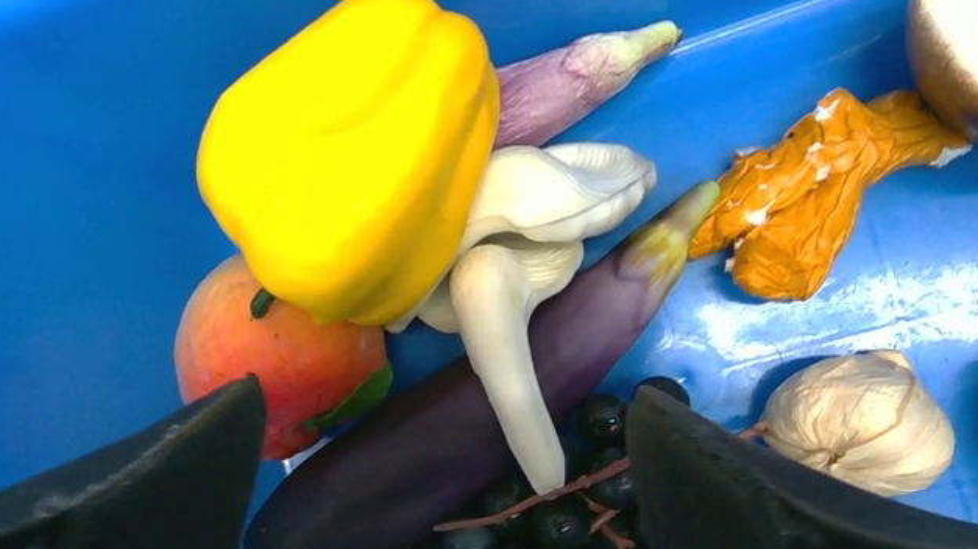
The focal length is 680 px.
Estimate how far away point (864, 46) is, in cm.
23.2
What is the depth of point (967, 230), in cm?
22.2
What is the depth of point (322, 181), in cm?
16.8
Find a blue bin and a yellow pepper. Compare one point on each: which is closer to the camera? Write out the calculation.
Blue bin: at (61, 67), depth: about 19.3 cm
Yellow pepper: at (350, 128), depth: about 17.1 cm
Depths: 17.1 < 19.3
Closer to the camera: yellow pepper
